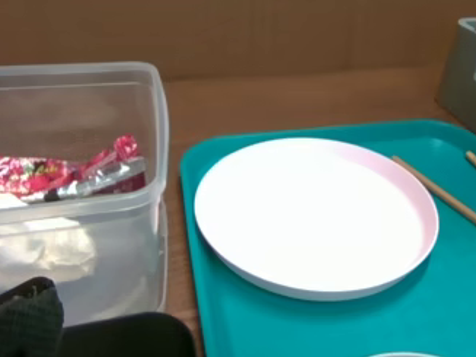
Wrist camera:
Question: Should you shift left or right to be lined up with the pale pink plate at 315,214?
(a) left
(b) right
Answer: (b) right

Question: Exercise: find the lateral displacement from the fingertips to the teal tray at 280,340. (Unit: metres)
Answer: Left by 0.005 meters

Question: how far forward along the approach axis is the teal tray at 280,340 relative to the finger tips
(a) 0.129 meters
(b) 0.283 meters
(c) 0.059 meters
Answer: (a) 0.129 meters

